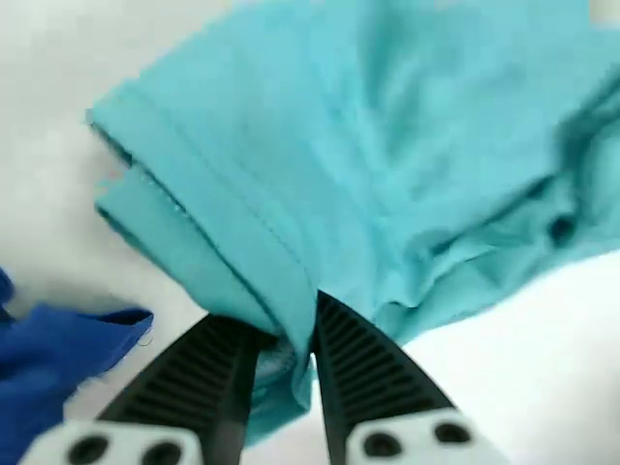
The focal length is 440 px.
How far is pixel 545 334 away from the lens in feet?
0.753

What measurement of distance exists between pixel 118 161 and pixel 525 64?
168 mm

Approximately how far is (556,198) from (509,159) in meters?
0.030

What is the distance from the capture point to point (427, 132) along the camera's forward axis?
0.179 meters

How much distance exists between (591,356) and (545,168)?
117 mm

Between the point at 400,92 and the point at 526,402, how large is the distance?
0.192 metres

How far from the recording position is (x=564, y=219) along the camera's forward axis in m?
0.198

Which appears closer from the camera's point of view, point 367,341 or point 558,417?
point 367,341

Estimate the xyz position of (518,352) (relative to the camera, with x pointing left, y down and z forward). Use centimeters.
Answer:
(-11.2, 6.4, 23.5)

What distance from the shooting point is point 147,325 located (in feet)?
0.713

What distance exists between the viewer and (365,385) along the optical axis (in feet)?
0.290

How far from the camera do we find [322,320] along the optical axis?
0.366ft

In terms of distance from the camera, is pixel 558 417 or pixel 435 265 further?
pixel 558 417

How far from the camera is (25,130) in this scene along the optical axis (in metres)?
0.177

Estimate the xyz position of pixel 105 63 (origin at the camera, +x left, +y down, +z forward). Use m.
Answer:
(0.077, -0.064, 0.165)

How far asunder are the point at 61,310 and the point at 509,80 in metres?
0.211

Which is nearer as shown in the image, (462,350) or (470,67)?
(470,67)

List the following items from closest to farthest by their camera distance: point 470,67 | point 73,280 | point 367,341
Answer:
point 367,341 → point 470,67 → point 73,280

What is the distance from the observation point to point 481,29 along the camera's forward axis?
164mm

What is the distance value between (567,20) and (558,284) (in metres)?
0.120

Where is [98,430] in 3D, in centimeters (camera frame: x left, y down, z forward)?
(3.5, 3.3, 7.4)

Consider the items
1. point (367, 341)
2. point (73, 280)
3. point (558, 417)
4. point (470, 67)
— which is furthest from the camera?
point (558, 417)

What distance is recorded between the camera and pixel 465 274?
0.203m
